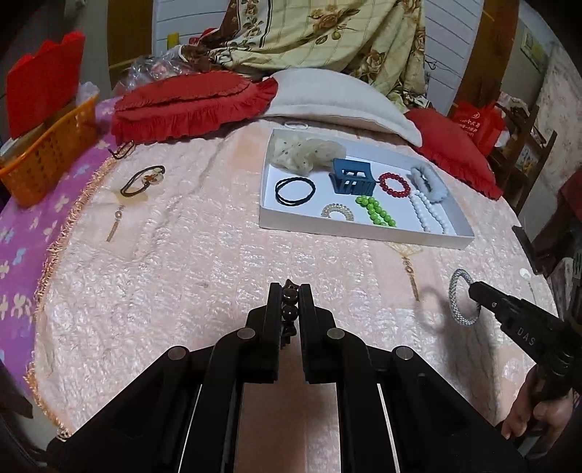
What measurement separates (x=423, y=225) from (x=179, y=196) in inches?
14.24

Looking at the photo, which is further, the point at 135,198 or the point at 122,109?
the point at 122,109

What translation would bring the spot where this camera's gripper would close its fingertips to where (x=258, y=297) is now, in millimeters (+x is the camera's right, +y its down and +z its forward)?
(-28, 21, 76)

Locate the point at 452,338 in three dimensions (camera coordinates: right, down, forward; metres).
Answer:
(0.197, 0.119, 0.195)

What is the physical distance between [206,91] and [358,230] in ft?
1.248

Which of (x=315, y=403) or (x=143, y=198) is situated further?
(x=143, y=198)

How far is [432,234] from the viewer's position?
0.257 m

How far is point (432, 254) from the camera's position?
0.901 feet

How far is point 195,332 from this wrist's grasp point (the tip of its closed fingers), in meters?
0.104

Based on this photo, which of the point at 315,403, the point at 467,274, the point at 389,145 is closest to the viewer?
the point at 315,403

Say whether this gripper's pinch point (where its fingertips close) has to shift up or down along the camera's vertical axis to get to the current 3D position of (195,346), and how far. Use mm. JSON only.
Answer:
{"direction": "down", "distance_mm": 59}

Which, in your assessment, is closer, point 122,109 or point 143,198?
point 143,198

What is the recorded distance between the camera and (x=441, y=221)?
31.7cm

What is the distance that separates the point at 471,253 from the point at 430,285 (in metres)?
0.147

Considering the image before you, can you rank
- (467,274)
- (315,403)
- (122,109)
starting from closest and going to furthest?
(315,403) → (467,274) → (122,109)

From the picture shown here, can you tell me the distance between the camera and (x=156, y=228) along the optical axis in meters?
0.236

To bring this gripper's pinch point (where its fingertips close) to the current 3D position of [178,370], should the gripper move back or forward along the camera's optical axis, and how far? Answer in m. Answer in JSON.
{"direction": "back", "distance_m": 0.073}

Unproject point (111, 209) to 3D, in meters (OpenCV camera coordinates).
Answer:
(-0.249, -0.041, 0.243)

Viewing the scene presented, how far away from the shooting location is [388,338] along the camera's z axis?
0.636 ft

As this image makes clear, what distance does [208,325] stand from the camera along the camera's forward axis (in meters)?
0.181

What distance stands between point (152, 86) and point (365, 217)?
0.513 m

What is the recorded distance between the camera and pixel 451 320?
211mm

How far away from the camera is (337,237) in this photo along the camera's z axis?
26.6 centimetres

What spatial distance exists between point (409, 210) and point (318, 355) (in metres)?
0.323

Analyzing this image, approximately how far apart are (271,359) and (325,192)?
10.77 inches

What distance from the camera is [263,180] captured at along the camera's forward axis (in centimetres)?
27.3

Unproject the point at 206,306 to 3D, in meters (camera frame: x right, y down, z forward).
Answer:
(-0.076, 0.063, 0.192)
